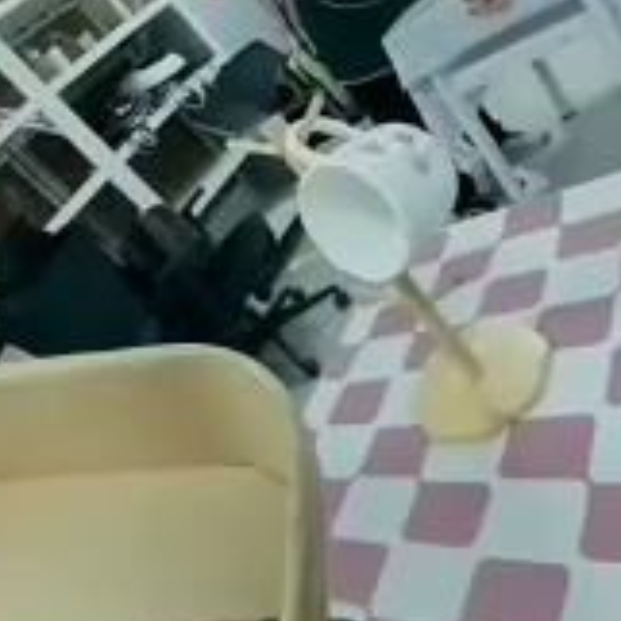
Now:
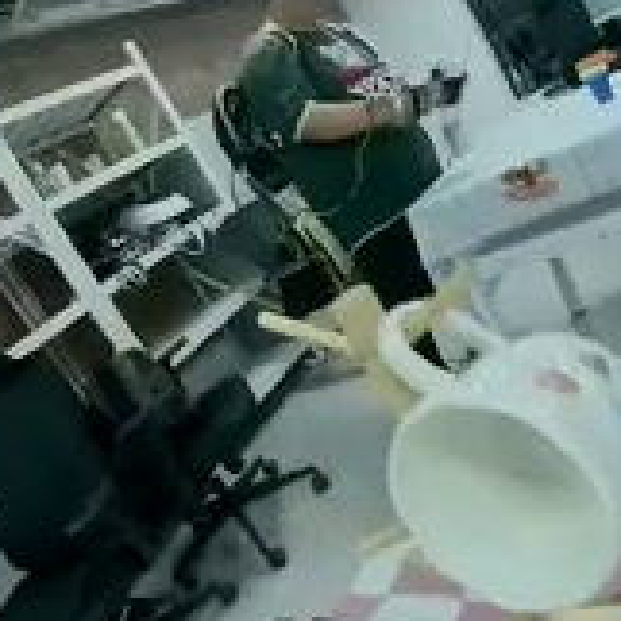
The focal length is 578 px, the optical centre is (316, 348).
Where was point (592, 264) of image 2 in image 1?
[569, 68]
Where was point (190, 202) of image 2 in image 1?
[185, 59]
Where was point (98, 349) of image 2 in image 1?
[125, 211]
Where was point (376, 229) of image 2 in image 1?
[359, 60]
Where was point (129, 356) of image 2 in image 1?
[153, 213]
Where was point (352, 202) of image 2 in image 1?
[333, 37]
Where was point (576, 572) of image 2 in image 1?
[400, 252]
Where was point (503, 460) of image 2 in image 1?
[358, 199]
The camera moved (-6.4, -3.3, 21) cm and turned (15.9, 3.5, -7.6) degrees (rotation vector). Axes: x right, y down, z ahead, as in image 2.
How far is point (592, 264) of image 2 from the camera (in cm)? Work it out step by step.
Same point in image 1: (569, 68)
Lens distortion: too large to triangulate
Depth ≈ 235.8 cm
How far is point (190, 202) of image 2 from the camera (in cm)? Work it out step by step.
Same point in image 1: (185, 59)
Lens distortion: too large to triangulate
Depth ≈ 279.6 cm
